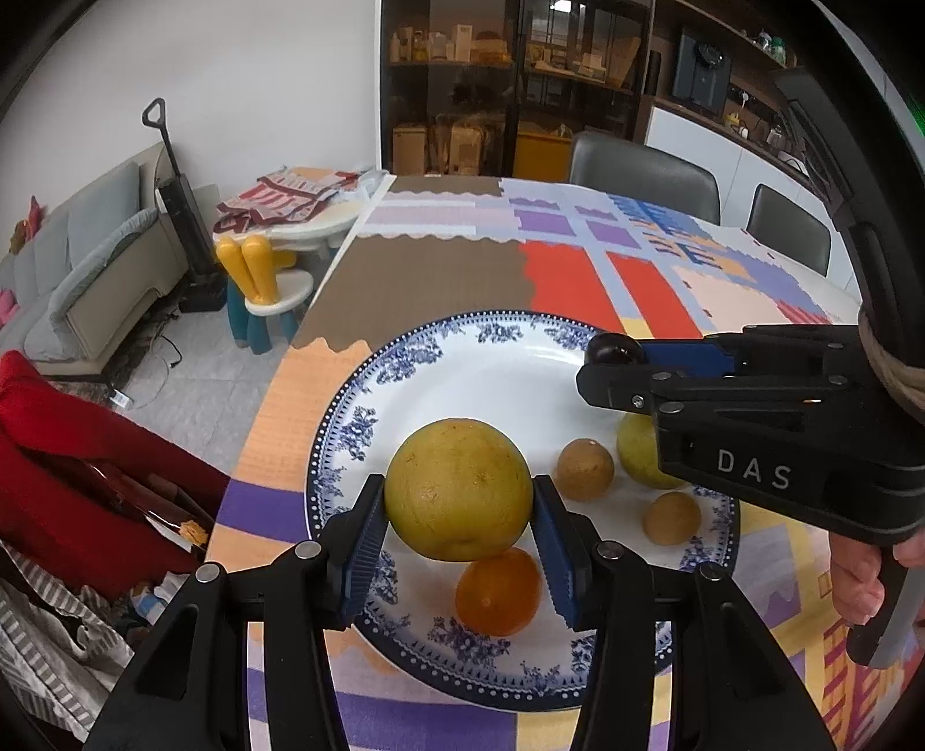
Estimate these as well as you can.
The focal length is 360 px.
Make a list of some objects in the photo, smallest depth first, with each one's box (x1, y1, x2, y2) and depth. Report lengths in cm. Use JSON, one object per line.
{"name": "orange fruit", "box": [455, 548, 541, 637], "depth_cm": 10.1}
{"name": "small brown longan", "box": [554, 438, 615, 501], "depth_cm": 14.2}
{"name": "blue and white plate", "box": [306, 311, 739, 711], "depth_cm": 20.3}
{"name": "black chair", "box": [569, 131, 720, 224], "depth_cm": 50.9}
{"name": "yellow and white stool", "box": [216, 235, 314, 354], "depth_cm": 95.8}
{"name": "red cloth", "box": [213, 168, 358, 234], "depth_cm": 101.5}
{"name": "black vacuum cleaner", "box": [142, 97, 227, 313], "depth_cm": 137.7}

